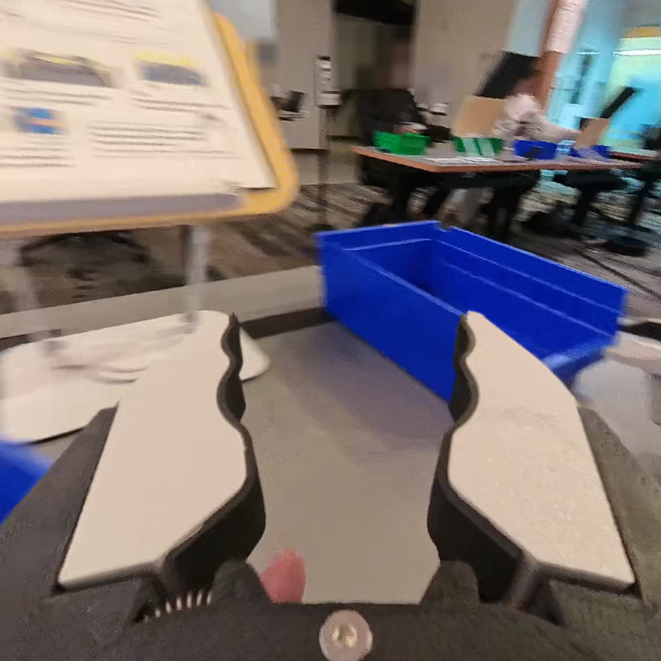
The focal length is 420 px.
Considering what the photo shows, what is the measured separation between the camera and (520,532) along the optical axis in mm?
62

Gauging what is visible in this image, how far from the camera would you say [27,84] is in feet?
1.09

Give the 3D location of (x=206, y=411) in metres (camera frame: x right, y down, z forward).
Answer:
(-0.026, 0.017, 0.087)

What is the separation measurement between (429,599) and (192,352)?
0.08 m

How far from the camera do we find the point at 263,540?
0.871ft

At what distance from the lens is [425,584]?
0.797 ft

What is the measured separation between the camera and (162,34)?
0.40 m

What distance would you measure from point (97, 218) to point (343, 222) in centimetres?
365.0

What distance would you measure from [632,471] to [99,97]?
426 mm

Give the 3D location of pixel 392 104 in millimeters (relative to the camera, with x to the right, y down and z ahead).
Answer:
(440, -1560, 2933)

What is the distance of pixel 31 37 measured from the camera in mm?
345

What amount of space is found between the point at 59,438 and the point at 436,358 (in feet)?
1.07

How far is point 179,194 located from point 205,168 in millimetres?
52

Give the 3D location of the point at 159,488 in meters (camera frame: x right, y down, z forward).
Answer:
(-0.029, 0.027, 0.071)

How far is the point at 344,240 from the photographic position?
54.1 cm

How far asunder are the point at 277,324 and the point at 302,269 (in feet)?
0.64

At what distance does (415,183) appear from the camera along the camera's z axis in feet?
8.58

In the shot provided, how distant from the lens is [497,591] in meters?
0.06
